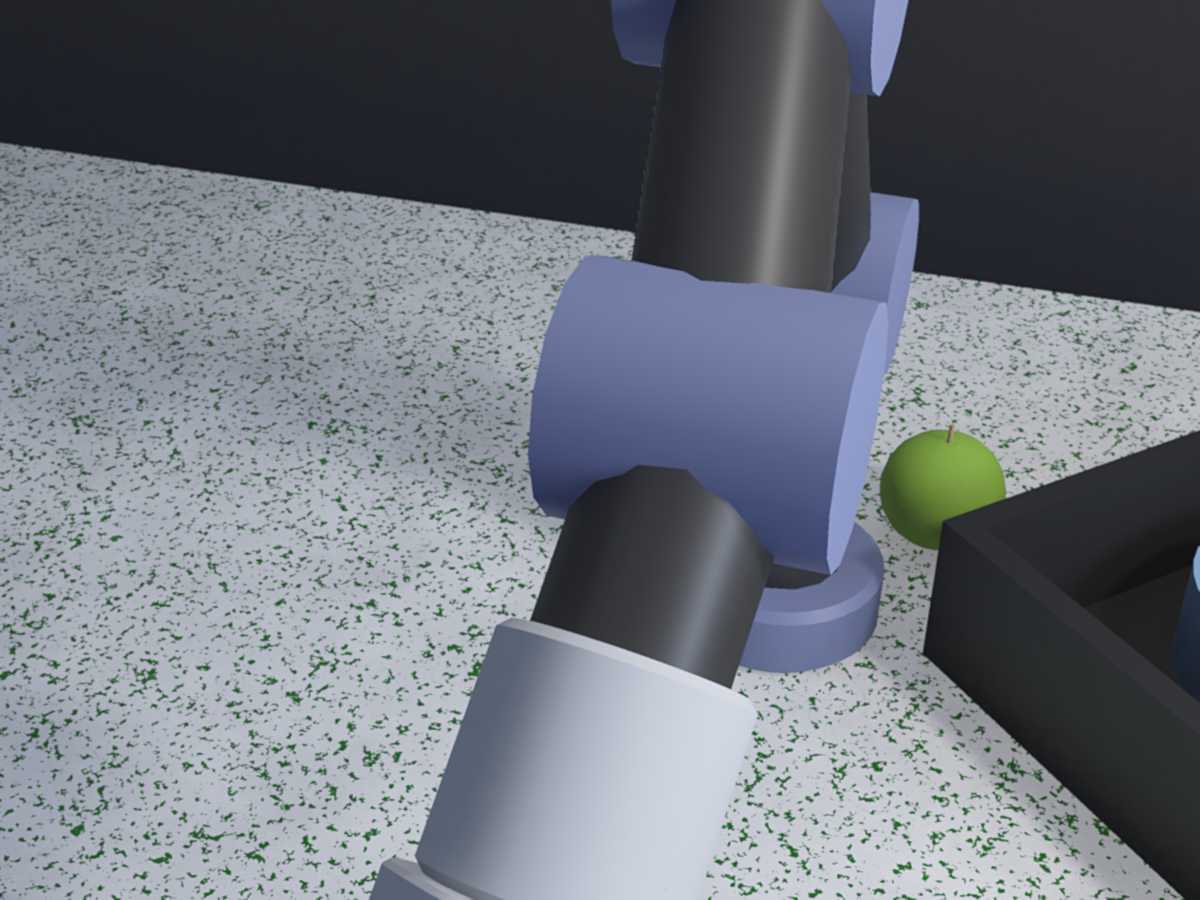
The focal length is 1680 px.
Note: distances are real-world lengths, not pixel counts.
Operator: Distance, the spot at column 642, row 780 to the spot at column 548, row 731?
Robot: Approximately 0.025 m
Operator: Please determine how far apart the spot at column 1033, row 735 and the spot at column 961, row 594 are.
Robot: Approximately 0.066 m
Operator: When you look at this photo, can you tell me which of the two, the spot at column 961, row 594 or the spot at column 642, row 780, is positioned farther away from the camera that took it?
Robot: The spot at column 961, row 594
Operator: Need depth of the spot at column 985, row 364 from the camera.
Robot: Approximately 0.977 m
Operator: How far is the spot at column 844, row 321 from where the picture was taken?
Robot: Approximately 0.418 m
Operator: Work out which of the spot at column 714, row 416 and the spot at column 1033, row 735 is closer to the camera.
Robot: The spot at column 714, row 416
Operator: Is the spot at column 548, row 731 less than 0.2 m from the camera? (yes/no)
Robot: No
